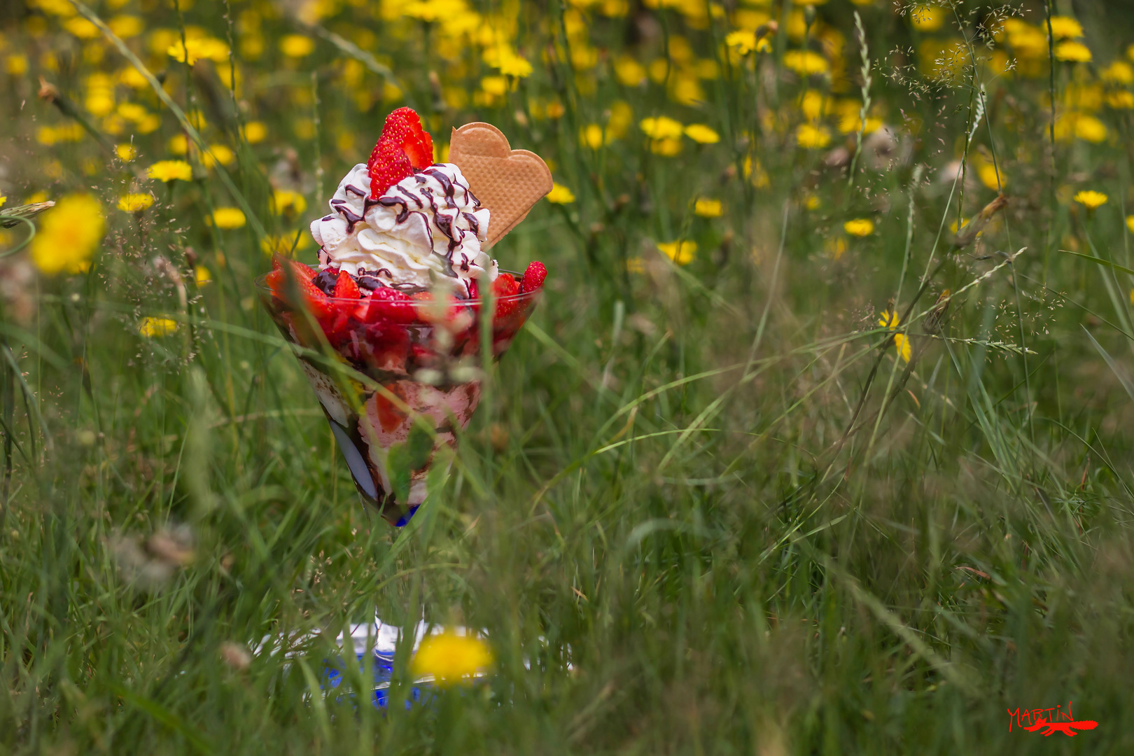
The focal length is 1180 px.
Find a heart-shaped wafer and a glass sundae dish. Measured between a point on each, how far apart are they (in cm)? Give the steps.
Heart-shaped wafer: pixel (499, 176), depth ≈ 55.6 cm
Glass sundae dish: pixel (407, 298), depth ≈ 48.0 cm
Gap across the image ≈ 7.1 cm
Depth gap = 55.6 − 48.0 = 7.6 cm
Total distance = √(gap across the image² + depth gap²) = √(7.1² + 7.6²) = 10.4 cm
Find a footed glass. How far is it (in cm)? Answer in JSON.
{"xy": [400, 380], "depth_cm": 50.5}
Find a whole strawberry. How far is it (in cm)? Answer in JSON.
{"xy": [398, 151], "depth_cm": 51.9}
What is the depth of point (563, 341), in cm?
74.0
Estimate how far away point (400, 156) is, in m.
0.518
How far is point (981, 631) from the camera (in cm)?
48.9
